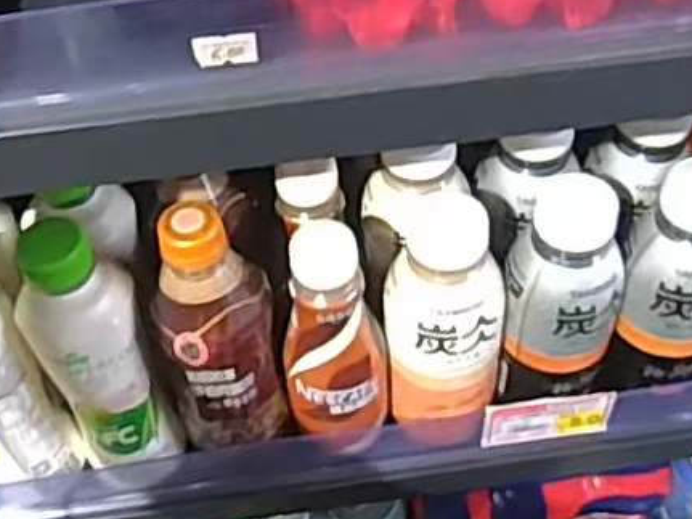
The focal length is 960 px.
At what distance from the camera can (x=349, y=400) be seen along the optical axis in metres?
0.521

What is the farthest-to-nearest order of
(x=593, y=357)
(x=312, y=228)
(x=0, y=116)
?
(x=593, y=357), (x=312, y=228), (x=0, y=116)

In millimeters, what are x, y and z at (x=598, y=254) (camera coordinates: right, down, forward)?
(129, -2, 489)

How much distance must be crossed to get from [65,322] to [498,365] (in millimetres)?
246

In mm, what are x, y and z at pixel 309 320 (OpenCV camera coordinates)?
(-19, 31, 484)

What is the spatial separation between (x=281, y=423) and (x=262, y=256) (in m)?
0.098

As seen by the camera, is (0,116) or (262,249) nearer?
(0,116)

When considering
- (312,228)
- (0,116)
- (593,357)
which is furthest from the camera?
(593,357)

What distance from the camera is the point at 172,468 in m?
0.565

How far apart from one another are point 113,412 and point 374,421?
148mm

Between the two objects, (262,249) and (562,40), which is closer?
(562,40)

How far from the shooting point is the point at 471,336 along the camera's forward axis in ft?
1.610

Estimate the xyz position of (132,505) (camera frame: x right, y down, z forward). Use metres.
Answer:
(-0.127, 0.146, 0.567)

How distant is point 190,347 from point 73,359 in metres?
0.056

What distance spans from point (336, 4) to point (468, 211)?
0.547ft

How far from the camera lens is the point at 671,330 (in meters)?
0.511

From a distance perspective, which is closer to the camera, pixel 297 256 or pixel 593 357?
pixel 297 256

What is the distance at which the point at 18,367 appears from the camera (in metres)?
0.484

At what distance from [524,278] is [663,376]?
11.6 centimetres

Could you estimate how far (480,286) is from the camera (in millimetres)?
487

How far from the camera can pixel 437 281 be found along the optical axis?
484 millimetres

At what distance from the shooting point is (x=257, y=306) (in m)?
0.476

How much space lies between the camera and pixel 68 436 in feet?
1.820
